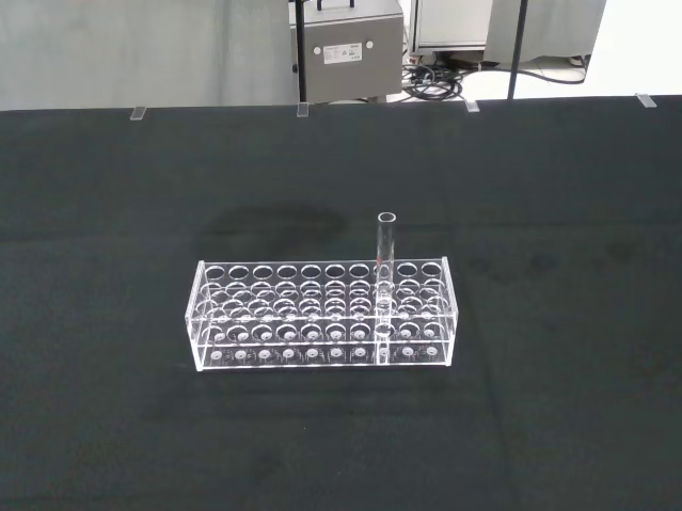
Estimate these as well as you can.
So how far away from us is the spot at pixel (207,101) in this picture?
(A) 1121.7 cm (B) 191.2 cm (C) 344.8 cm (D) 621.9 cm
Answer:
B
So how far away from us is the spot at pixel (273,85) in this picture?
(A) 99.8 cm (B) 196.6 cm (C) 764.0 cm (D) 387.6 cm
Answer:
B
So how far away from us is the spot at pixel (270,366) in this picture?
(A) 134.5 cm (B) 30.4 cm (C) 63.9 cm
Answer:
C
